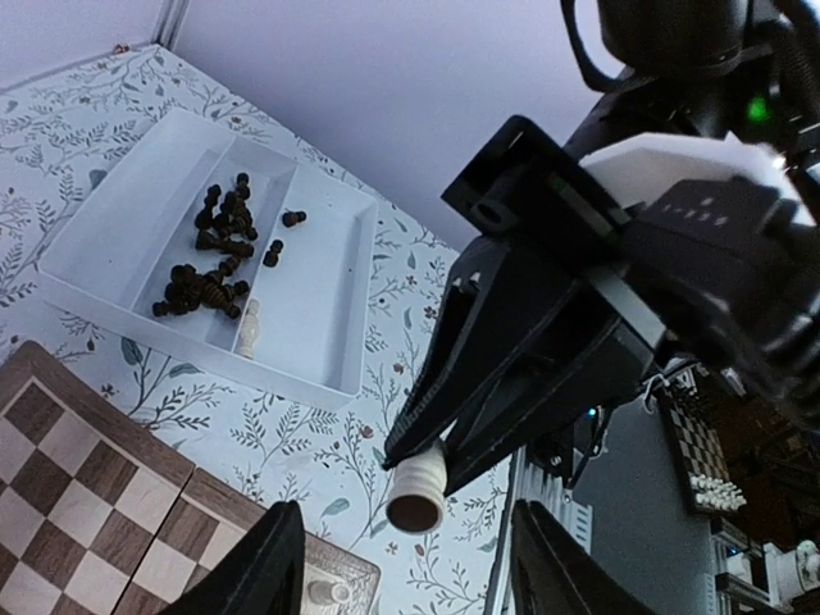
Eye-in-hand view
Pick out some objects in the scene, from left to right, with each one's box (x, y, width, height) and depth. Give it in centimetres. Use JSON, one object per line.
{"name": "wooden chessboard", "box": [0, 342, 379, 273], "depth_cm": 18.4}
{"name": "white divided tray", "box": [40, 110, 338, 299], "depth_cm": 42.1}
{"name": "dark brown chess piece", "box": [152, 301, 38, 17], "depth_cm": 29.7}
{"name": "dark brown chess piece", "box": [195, 231, 59, 28], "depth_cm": 35.5}
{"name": "dark brown chess piece", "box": [201, 282, 40, 37], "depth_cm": 32.8}
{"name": "dark brown chess piece", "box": [218, 255, 23, 22], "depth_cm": 35.6}
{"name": "dark brown chess piece", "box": [222, 281, 28, 20], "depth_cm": 35.3}
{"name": "dark brown chess piece", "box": [228, 217, 31, 24], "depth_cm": 38.9}
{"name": "dark brown chess piece", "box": [263, 240, 21, 28], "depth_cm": 39.3}
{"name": "dark brown chess piece", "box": [282, 211, 26, 17], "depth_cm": 43.7}
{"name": "wooden chessboard", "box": [660, 390, 70, 124], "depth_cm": 66.9}

